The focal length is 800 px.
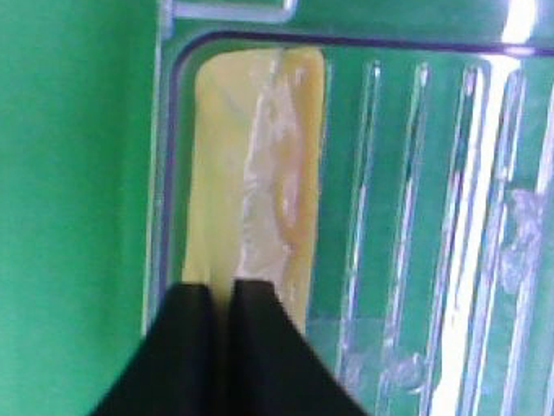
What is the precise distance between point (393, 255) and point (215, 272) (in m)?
0.079

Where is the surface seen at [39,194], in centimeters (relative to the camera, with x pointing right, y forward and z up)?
(-5.2, 17.4, 0.3)

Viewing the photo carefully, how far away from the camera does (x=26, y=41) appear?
163 mm

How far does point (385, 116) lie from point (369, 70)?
1.1 cm

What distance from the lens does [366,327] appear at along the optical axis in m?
0.199

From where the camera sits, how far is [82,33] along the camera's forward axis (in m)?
0.165

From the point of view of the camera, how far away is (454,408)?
0.693ft

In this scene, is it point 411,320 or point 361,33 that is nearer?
point 361,33

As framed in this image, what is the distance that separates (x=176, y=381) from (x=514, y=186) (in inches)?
5.02

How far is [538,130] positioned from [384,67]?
0.041 meters

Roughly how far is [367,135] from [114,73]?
5.9 cm

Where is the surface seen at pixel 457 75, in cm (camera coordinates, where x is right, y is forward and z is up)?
(4.1, 18.5, 3.0)

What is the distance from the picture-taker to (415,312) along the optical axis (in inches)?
7.91

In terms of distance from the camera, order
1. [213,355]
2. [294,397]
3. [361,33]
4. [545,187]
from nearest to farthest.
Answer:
[294,397]
[213,355]
[361,33]
[545,187]

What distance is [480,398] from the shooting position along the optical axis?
0.694 ft

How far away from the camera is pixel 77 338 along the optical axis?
18.6cm

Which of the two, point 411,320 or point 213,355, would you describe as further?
point 411,320

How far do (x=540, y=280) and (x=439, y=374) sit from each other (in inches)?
1.33

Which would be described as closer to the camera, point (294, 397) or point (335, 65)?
point (294, 397)

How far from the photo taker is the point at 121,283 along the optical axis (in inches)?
7.26

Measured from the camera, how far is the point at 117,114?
0.172 meters

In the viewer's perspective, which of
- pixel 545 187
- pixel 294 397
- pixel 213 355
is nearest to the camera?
pixel 294 397

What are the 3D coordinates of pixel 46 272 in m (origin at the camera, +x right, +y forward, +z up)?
(-0.052, 0.180, -0.015)
